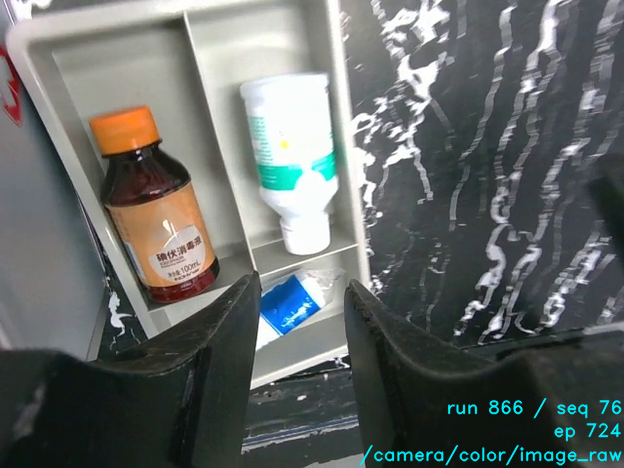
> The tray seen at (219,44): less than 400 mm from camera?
Yes
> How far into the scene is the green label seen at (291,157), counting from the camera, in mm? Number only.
195
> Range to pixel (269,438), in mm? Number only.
346
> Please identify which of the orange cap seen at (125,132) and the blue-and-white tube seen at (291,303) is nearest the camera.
orange cap
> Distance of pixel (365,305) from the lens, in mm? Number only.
109
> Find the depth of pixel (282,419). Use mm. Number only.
341
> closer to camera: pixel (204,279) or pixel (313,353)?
pixel (204,279)
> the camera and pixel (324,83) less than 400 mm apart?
Yes
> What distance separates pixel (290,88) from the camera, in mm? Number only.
181
